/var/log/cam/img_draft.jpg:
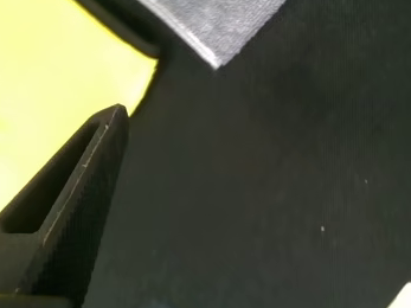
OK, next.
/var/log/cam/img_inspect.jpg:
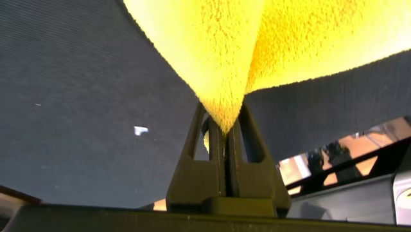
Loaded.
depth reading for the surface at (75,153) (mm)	244
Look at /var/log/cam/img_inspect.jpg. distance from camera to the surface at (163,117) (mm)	210
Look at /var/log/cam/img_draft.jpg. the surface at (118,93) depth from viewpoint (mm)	242
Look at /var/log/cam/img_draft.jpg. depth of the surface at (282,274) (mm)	270
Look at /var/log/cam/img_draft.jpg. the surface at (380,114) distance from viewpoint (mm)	237
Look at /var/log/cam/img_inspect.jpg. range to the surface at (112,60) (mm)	164
